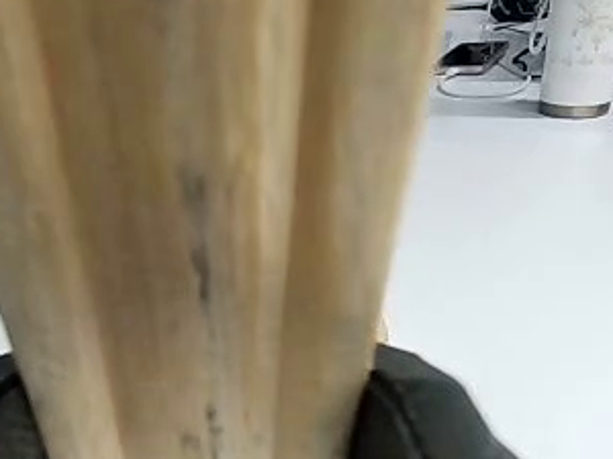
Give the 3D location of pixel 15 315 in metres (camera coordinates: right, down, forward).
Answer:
(-0.031, 0.009, 0.062)

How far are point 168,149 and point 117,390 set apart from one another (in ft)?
0.096

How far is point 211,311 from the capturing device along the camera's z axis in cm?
6.3

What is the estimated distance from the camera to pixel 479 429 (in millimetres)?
68

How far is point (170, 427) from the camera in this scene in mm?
70

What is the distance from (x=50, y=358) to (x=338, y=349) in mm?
32

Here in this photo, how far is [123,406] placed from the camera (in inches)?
2.70

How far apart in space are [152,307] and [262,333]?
1.2cm

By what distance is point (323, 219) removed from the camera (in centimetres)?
6.2

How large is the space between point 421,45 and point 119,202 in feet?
0.100

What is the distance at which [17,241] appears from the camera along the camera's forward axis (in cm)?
5.8

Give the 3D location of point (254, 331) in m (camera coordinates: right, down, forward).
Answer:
(-0.005, 0.011, 0.065)

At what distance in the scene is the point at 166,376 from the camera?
6.6 centimetres

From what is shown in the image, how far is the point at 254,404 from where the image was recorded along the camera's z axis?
7.0cm

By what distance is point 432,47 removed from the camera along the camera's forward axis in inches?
2.35

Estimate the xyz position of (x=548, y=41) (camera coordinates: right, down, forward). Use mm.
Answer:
(215, -166, 626)

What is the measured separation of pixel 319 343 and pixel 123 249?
2.4 cm
